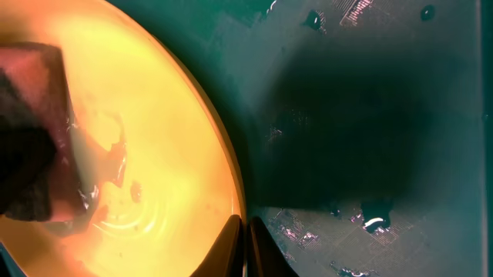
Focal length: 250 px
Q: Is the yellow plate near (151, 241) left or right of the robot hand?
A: left
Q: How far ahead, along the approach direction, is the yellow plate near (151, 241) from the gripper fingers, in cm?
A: approximately 3.2 cm
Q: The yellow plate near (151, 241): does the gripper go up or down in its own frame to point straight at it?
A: down
